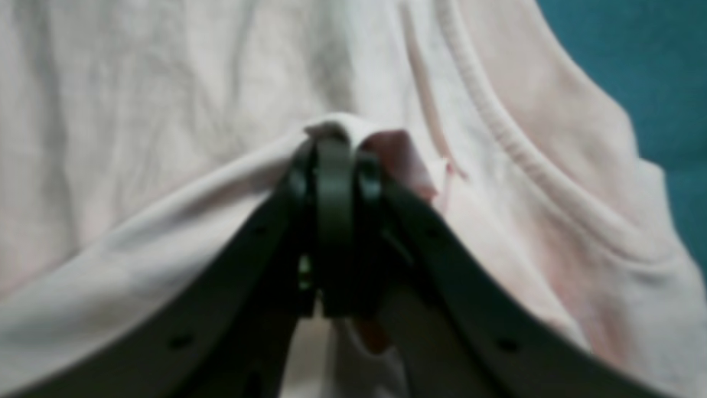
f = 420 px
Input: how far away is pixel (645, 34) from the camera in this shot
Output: approx. 12.5 centimeters
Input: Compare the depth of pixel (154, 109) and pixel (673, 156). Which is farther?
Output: pixel (154, 109)
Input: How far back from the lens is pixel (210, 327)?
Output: approx. 6.0 centimeters
